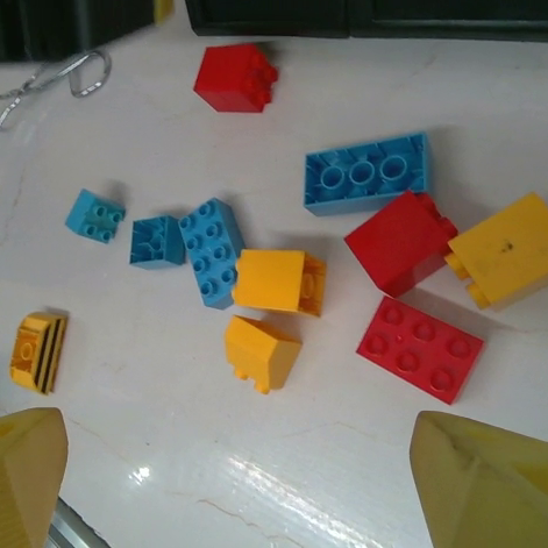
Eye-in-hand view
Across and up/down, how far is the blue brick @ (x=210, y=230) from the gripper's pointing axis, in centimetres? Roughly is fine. Left by 2 cm, then down by 4 cm.
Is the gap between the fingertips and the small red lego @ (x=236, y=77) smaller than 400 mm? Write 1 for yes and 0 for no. 1
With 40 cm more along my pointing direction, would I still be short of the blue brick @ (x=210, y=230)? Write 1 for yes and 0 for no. 0
